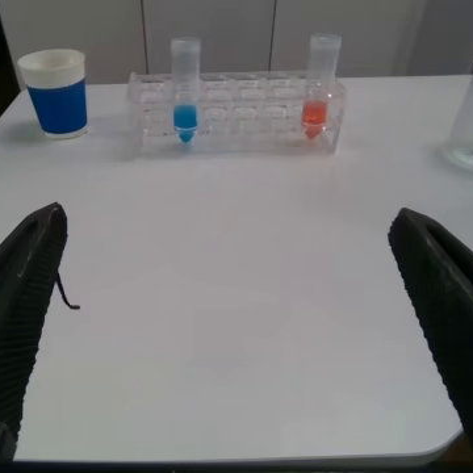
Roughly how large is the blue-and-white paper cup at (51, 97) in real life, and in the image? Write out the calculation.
Physical span ≈ 10.6 cm
Opposite edges: (50, 50), (53, 137)
Apparent span = √((53 - 50)² + (137 - 50)²) = 87 px
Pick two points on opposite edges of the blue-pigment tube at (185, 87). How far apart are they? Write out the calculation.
Physical span ≈ 11.0 cm
Opposite edges: (185, 38), (185, 142)
Apparent span = 142 - 38 = 104 px
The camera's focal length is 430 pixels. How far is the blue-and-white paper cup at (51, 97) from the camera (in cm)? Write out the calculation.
Distance = focal length · physical span / apparent span = 430 · 10.6 / 87 = 52.4 cm
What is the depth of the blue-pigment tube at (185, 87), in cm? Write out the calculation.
Distance = focal length · physical span / apparent span = 430 · 11.0 / 104 = 45.5 cm
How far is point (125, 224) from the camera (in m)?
0.400
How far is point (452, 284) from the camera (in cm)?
8.7
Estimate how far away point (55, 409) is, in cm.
26.0
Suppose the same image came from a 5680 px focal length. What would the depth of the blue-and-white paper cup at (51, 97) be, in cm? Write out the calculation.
Distance = focal length · physical span / apparent span = 5680 · 10.6 / 87 = 692.0 cm
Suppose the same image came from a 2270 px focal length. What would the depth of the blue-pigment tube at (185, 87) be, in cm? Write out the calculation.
Distance = focal length · physical span / apparent span = 2270 · 11.0 / 104 = 240.1 cm
